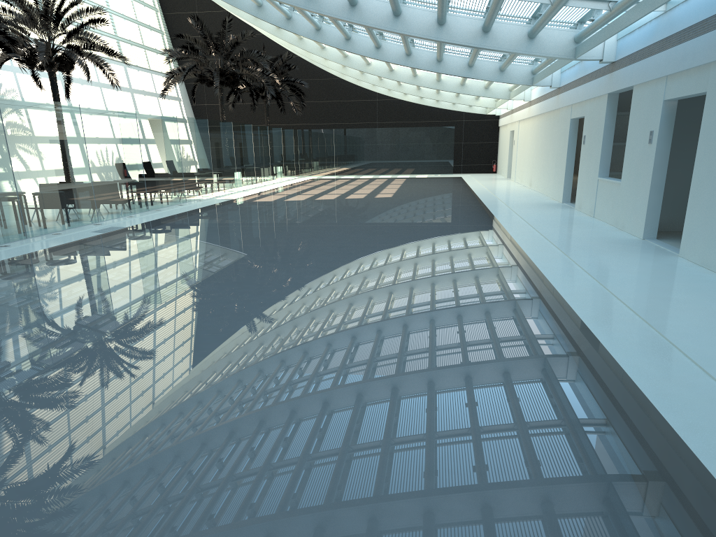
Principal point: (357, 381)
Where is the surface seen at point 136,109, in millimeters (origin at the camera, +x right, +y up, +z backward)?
(-11080, 13644, -30520)

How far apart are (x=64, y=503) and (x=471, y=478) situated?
211 centimetres

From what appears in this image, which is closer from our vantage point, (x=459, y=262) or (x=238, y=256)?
(x=459, y=262)

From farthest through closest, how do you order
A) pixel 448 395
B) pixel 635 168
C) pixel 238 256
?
pixel 635 168, pixel 238 256, pixel 448 395

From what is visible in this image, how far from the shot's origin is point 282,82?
3373 cm

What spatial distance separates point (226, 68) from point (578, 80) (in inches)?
639

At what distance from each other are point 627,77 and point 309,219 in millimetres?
7544

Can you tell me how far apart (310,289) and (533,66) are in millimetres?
14672

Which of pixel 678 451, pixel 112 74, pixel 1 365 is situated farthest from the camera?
pixel 112 74

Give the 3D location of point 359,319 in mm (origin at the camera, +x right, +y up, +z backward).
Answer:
(11, 641, -6299)

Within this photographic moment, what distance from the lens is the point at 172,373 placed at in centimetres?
489

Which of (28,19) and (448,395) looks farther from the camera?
(28,19)

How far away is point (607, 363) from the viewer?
4.93m

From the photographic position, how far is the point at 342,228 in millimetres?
13466

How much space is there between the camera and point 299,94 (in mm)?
34148

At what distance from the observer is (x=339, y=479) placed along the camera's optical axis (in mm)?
3279

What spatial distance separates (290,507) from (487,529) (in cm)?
96

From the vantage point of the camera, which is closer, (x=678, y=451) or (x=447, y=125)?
(x=678, y=451)

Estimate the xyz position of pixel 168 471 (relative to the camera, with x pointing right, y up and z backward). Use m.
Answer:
(-1.05, -0.50, -3.39)

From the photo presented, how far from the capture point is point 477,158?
36763mm

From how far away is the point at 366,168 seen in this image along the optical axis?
3649cm

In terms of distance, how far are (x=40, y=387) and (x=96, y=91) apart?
27.5 meters

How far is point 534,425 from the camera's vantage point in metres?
3.87
